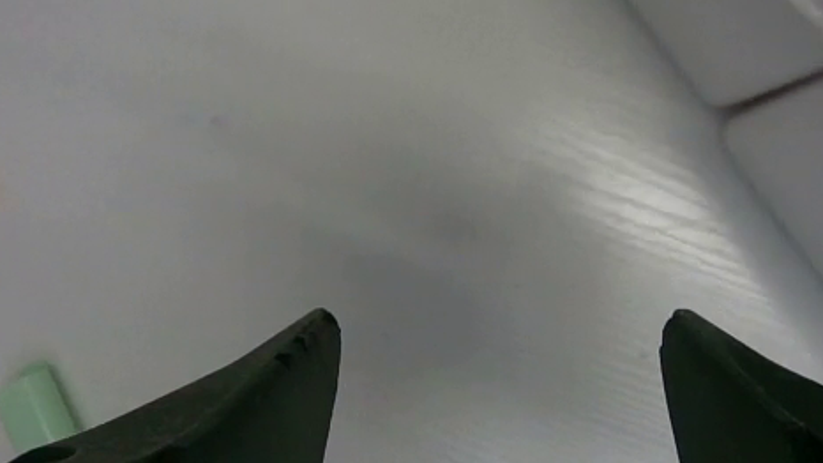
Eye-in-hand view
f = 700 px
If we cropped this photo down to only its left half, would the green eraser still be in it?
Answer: yes
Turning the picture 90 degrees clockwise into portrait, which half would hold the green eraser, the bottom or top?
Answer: top
